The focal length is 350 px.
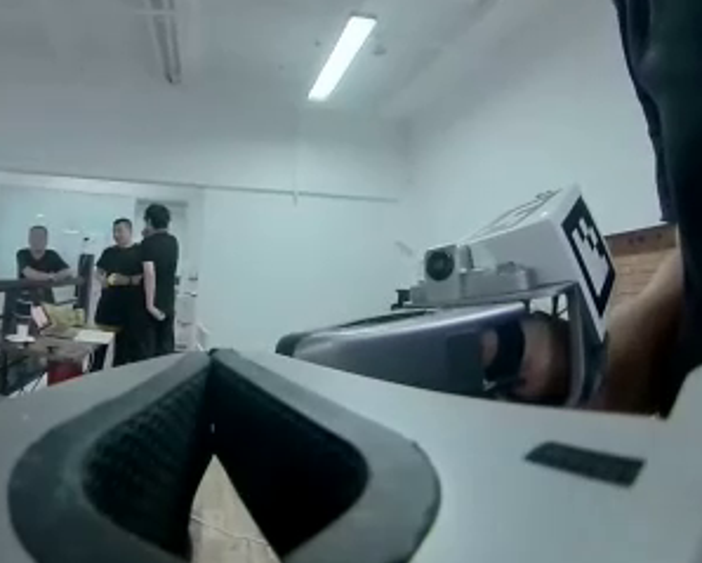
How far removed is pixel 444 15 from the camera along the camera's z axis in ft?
8.348

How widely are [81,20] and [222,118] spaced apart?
6.202 ft

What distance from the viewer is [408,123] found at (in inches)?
172.31

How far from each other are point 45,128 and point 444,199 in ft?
14.700

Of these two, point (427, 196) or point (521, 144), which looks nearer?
point (521, 144)

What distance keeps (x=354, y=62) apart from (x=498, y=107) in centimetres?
142.3

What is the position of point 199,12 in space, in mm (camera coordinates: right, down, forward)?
(-1143, -2280, 2267)

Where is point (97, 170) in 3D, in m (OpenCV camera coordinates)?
(-2.573, -1.052, 2.920)

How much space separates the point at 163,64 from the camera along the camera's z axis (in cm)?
285.5

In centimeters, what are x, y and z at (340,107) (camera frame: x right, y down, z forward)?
(-2.0, -204.5, 404.2)

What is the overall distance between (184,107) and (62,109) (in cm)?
145.2

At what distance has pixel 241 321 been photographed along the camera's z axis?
12.330 ft

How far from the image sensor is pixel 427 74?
11.190ft

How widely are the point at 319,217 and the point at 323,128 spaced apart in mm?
1063

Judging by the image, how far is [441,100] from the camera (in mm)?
3803

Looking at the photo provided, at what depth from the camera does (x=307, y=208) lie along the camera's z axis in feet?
12.969

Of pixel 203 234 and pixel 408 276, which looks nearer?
pixel 203 234

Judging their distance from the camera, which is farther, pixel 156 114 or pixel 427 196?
pixel 427 196

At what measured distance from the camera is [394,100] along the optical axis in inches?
155.75

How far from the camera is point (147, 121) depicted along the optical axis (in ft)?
10.157

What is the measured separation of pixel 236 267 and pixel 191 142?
145.9 centimetres
